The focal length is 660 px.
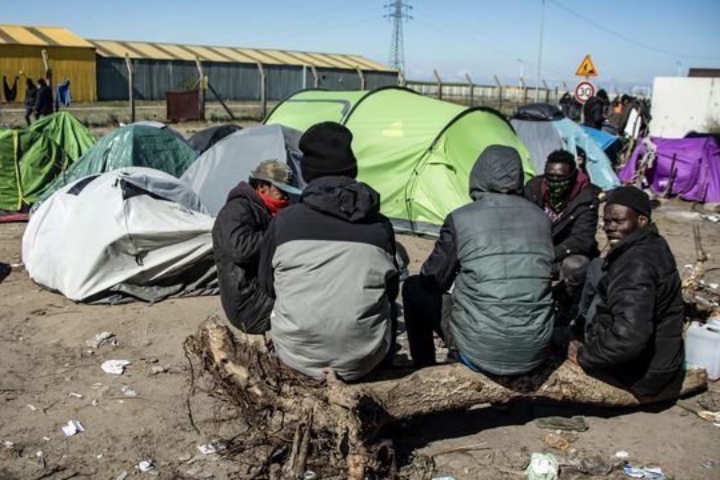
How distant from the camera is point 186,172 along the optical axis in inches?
317

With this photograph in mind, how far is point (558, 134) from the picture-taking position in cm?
1174

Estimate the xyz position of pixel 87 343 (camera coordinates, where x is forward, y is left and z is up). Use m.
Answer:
(5.10, 2.11, -0.80)

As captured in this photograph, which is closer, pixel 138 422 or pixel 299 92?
pixel 138 422

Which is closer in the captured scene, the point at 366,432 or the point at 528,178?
the point at 366,432

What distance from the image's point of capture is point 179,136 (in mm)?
8993

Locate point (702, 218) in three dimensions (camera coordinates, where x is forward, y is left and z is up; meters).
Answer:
(11.24, -5.78, 0.37)

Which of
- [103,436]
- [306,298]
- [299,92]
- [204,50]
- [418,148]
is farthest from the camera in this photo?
[204,50]

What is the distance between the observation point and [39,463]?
3.52m

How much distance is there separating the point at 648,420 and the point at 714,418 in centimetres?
44

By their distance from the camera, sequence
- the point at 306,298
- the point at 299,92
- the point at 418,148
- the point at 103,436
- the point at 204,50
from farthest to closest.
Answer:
the point at 204,50, the point at 299,92, the point at 418,148, the point at 103,436, the point at 306,298

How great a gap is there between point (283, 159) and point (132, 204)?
2005 millimetres

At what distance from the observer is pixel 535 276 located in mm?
3480

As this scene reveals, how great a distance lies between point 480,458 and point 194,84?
30.5 meters

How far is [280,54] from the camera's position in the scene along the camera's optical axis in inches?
1656

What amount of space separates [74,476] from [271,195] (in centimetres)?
205

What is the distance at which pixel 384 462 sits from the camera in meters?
3.52

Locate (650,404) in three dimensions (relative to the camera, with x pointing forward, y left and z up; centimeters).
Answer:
(437, -190, -108)

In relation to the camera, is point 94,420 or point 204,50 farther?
point 204,50

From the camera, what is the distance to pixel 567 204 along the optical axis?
228 inches

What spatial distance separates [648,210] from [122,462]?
10.8 ft

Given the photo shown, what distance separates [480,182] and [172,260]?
340cm

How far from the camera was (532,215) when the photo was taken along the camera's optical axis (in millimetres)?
3545
